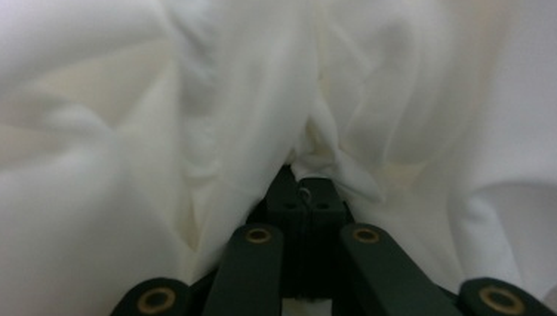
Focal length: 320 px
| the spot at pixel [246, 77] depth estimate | 8.9 centimetres |
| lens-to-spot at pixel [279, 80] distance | 8.6 centimetres |
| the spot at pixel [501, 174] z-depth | 9.1 centimetres |
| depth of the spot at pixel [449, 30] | 9.0 centimetres |
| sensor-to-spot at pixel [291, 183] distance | 8.8 centimetres |
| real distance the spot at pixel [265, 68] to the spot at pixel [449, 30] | 5.2 centimetres |
